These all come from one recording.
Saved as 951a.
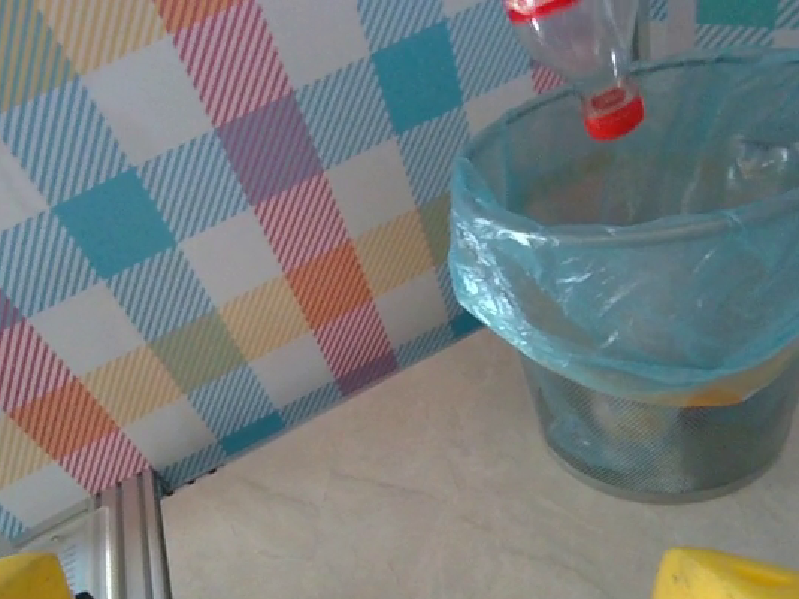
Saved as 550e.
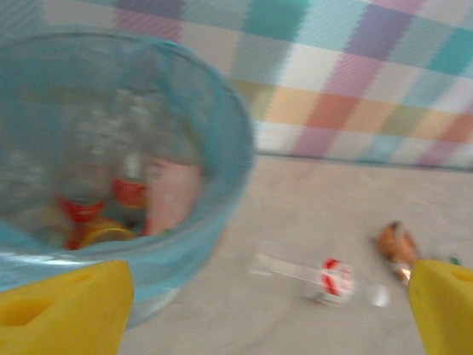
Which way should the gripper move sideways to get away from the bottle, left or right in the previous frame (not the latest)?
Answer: left
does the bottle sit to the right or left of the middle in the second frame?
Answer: right
